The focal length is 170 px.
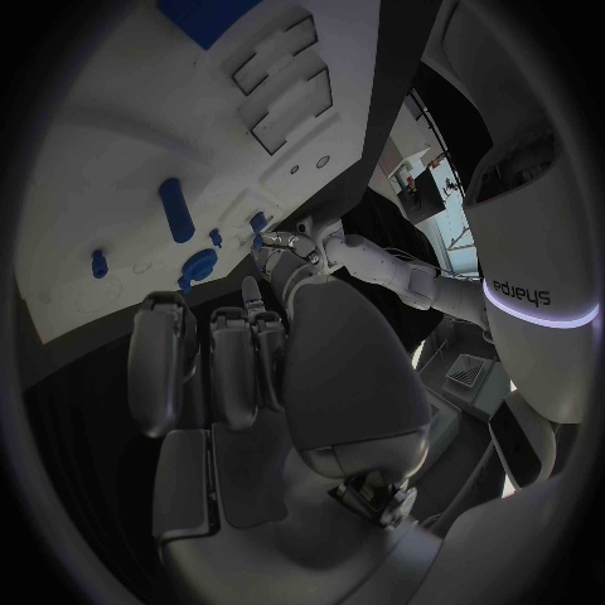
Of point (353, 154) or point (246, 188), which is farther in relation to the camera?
point (353, 154)

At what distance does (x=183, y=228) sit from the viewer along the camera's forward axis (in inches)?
3.59

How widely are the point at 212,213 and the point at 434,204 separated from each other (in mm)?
1829

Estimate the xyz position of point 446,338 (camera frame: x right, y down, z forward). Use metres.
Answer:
(3.900, 0.775, 3.364)

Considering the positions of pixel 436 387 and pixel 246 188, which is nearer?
pixel 246 188

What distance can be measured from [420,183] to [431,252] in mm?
586

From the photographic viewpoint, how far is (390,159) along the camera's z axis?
1211mm

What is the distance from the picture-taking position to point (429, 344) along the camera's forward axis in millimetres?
3544

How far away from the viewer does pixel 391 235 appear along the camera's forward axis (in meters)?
1.319

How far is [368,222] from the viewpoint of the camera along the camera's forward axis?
1320mm

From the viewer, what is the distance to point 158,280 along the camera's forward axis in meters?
0.193

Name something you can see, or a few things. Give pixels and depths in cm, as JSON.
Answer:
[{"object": "knob", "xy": [198, 265], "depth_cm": 22.9}, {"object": "blue peg", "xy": [175, 208], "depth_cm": 9.0}]

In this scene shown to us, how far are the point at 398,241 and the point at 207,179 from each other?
1613 mm

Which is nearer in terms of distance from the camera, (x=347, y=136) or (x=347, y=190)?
(x=347, y=136)

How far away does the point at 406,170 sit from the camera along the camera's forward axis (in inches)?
49.26

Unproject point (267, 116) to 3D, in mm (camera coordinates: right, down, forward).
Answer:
(-21, -104, 90)

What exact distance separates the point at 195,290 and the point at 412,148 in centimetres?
183.1

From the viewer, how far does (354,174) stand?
349 millimetres
